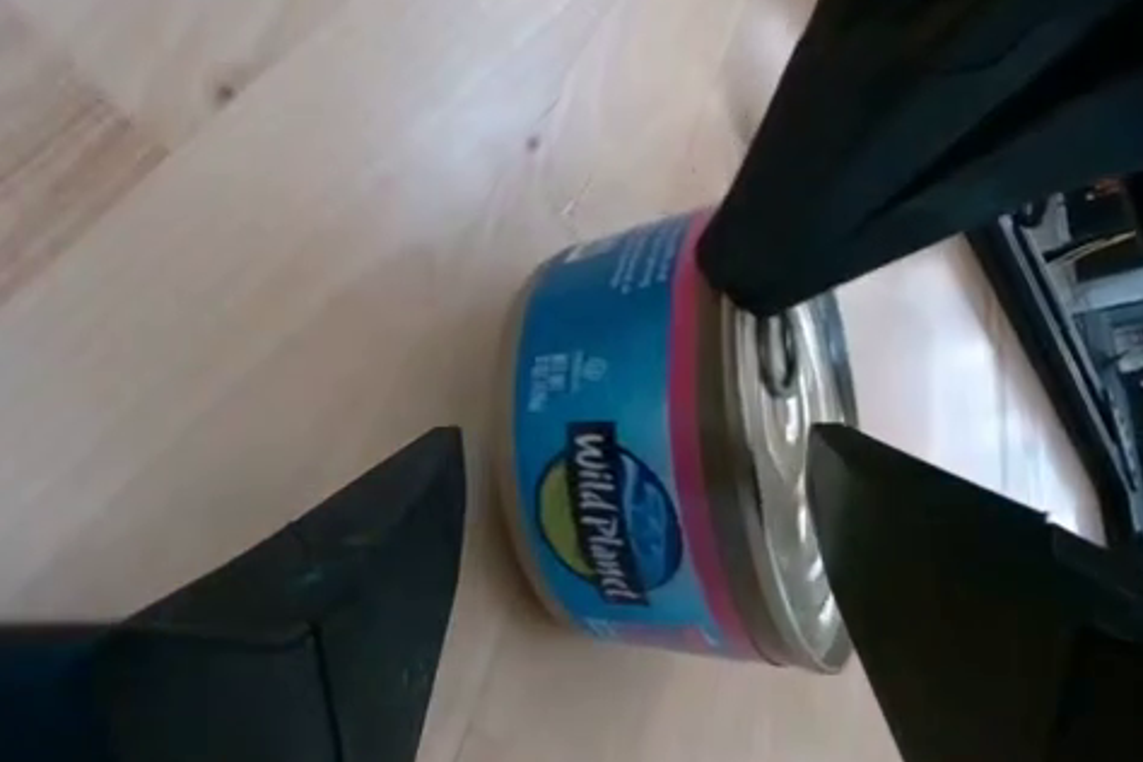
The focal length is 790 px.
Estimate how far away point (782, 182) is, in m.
0.11
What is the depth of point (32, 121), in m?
0.10
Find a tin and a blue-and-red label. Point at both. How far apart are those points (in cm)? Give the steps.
Tin: at (676, 389), depth ≈ 11.4 cm
Blue-and-red label: at (611, 473), depth ≈ 12.1 cm
Difference in the image plane ≈ 1.6 cm
Depth difference = 12.1 − 11.4 = 0.7 cm
Distance = √(difference in the image plane² + depth difference²) = √(1.6² + 0.7²) = 1.7 cm
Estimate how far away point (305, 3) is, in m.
0.14
